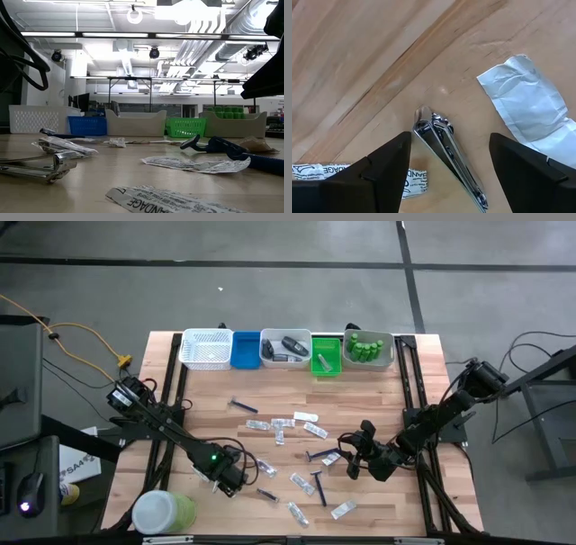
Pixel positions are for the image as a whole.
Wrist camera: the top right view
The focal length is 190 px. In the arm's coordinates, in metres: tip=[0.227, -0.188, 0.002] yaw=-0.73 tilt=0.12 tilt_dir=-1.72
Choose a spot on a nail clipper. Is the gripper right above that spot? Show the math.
Nail clipper: pixel (448, 157)
Going straight down, the gripper lands at: (449, 141)
Offset right in the picture ≈ -0.001 m
Offset up in the picture ≈ -0.005 m
Picture right, in the arm's axes = (cos(yaw), sin(yaw)) = (cos(-0.73), sin(-0.73)) = (0.745, -0.667)
Picture up, in the arm's axes = (-sin(yaw), cos(yaw)) = (0.667, 0.745)
Move = offset right · picture right + offset up · picture up = -0.001 · (0.745, -0.667) + (-0.005) · (0.667, 0.745) = (-0.004, -0.003) m
Goal = tip + move = (0.227, -0.188) + (-0.004, -0.003) = (0.223, -0.191) m
Length of the move = √((-0.004)² + (-0.003)²) = 0.005 m
Lined up (within 0.02 m)? 0.005 < 0.02, so yes
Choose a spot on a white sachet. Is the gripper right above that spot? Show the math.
White sachet: pixel (537, 116)
Going straight down, the gripper lands at: (449, 141)
Offset right in the picture ≈ 0.044 m
Offset up in the picture ≈ 0.019 m
Picture right, in the arm's axes = (cos(yaw), sin(yaw)) = (cos(-0.73), sin(-0.73)) = (0.745, -0.667)
Picture up, in the arm's axes = (-sin(yaw), cos(yaw)) = (0.667, 0.745)
Move = offset right · picture right + offset up · picture up = 0.044 · (0.745, -0.667) + 0.019 · (0.667, 0.745) = (0.045, -0.015) m
Goal = tip + move = (0.227, -0.188) + (0.045, -0.015) = (0.272, -0.203) m
Length of the move = √(0.045² + (-0.015)²) = 0.047 m
Lined up (within 0.02 m)? 0.047 ≥ 0.02, so no
